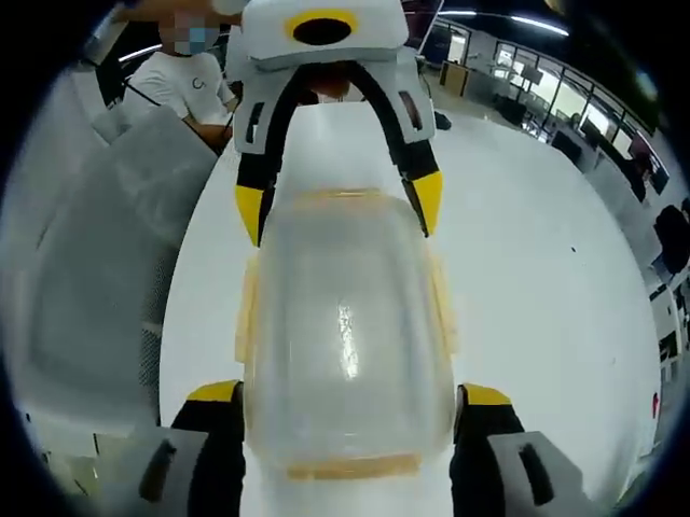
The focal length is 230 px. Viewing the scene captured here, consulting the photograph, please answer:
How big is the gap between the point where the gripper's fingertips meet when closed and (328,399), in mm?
35

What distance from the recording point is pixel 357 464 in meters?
0.100

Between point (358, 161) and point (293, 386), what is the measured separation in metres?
0.303

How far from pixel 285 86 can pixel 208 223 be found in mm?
212

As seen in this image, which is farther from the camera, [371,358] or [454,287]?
[454,287]

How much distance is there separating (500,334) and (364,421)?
156 mm

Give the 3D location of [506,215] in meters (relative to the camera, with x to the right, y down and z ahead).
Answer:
(0.231, -0.084, 0.261)

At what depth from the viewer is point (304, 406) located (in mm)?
128

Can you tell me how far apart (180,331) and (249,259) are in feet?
0.354

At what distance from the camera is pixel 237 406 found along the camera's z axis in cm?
7.9

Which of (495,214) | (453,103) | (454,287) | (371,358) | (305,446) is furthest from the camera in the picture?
(453,103)

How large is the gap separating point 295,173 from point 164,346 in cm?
27.5

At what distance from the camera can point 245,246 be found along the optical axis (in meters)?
0.230

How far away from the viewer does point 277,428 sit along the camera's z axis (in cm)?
11.7

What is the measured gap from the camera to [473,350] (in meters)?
0.175

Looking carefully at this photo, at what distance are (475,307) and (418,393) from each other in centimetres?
11.3

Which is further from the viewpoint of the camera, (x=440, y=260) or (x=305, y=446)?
(x=440, y=260)

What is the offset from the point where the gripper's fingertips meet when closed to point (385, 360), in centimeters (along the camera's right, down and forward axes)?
(1.5, 0.3, 1.7)

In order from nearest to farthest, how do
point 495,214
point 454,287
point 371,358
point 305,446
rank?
point 305,446
point 371,358
point 454,287
point 495,214

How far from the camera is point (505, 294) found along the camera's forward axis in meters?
0.201

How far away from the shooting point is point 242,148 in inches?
4.70

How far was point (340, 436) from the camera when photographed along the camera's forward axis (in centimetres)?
11.6

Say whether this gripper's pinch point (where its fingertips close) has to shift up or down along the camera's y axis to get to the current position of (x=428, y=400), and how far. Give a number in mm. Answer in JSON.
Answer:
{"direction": "down", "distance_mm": 27}

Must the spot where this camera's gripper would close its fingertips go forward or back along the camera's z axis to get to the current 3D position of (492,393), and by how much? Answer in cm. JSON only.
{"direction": "back", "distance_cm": 4.9}

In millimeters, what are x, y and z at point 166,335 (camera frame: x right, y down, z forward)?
(-188, 65, 176)

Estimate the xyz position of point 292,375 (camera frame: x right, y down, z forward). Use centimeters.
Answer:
(-3.6, 6.8, 13.8)

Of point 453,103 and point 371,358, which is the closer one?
point 371,358
